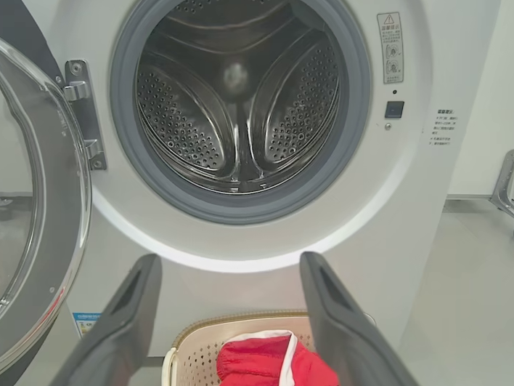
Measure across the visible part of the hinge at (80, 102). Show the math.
Physical size ≈ 11.7 cm
Edges: (72, 60), (93, 170)
Apparent size = sqrt((93 - 72)^2 + (170 - 60)^2) = 112 px
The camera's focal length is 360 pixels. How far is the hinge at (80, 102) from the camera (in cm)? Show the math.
Depth = focal length * physical size / apparent size = 360 * 11.7 / 112 = 37.6 cm
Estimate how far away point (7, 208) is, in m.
0.274
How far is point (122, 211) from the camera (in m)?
0.434
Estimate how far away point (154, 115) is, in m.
0.469
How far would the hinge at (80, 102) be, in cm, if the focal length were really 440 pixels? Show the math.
Depth = focal length * physical size / apparent size = 440 * 11.7 / 112 = 46.0 cm
